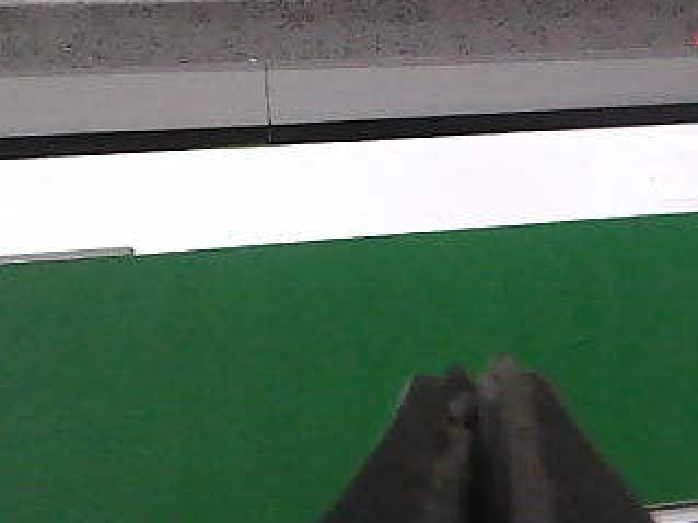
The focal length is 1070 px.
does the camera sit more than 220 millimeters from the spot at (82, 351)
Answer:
Yes
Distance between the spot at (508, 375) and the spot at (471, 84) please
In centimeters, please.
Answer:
52.8 centimeters
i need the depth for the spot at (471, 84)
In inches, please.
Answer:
24.5 inches
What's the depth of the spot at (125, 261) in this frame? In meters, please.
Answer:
0.449 meters
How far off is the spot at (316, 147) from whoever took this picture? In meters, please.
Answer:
0.629 meters
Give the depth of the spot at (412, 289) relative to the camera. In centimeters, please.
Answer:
43.1 centimeters
